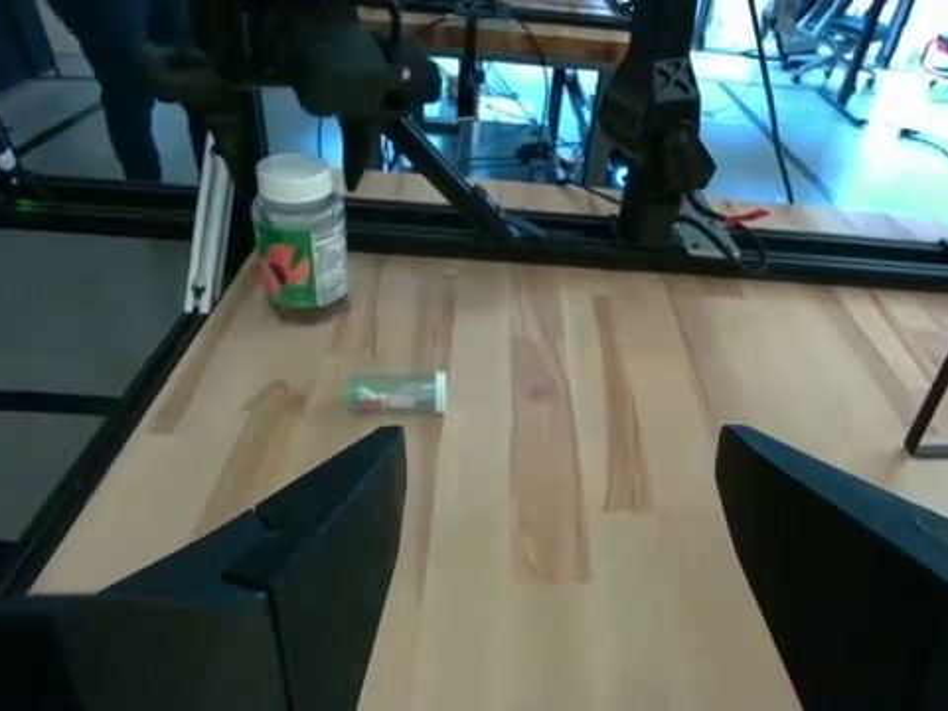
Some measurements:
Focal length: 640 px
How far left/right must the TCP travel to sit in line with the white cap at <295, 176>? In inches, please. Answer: 6.4 in to the left
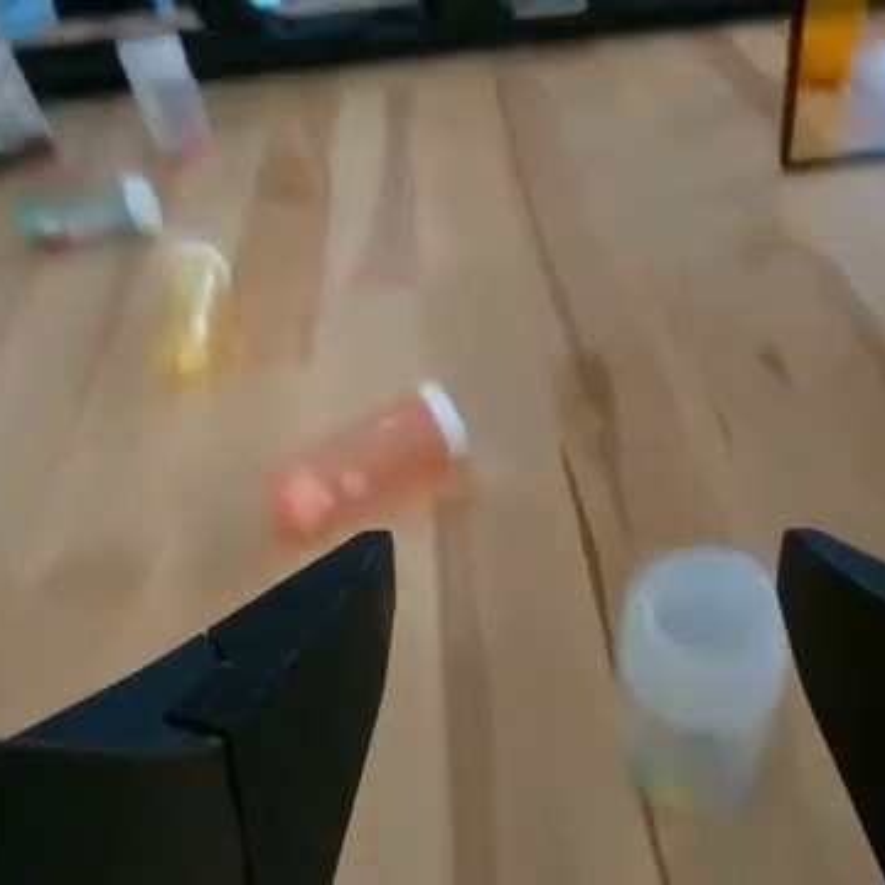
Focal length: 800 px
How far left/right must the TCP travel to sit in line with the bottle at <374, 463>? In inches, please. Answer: 2.4 in to the left
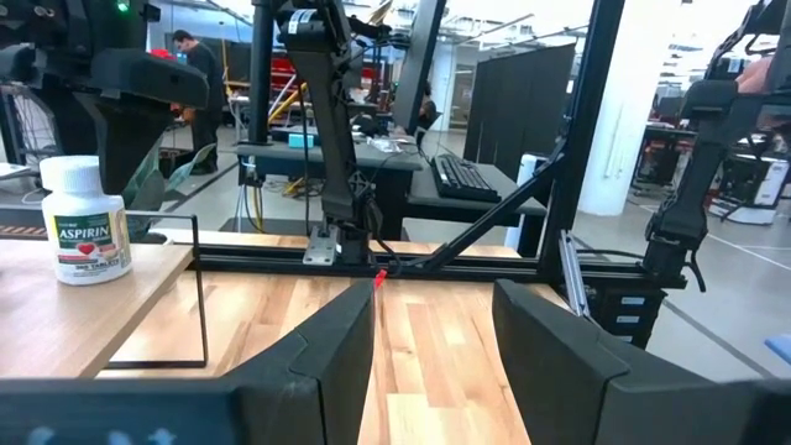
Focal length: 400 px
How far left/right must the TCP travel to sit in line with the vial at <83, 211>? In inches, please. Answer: 9.5 in to the left
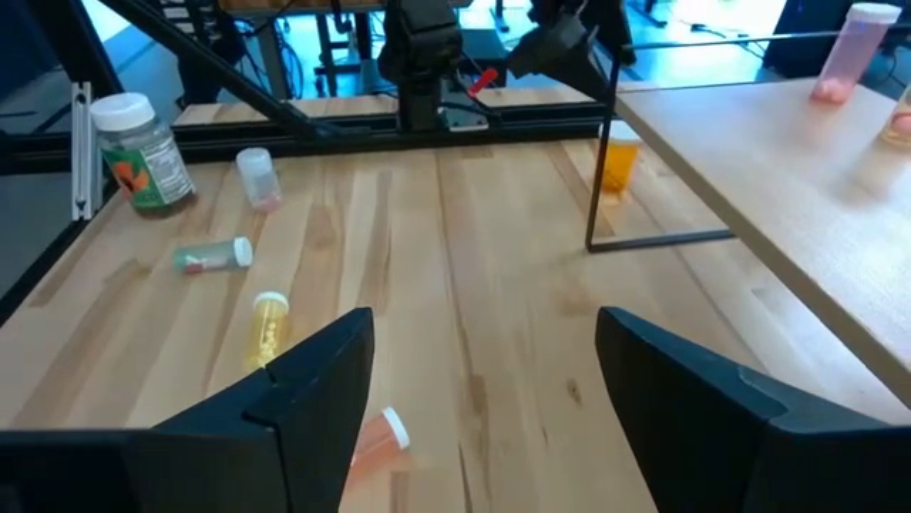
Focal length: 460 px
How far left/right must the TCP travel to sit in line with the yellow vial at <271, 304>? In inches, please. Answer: 5.9 in to the left
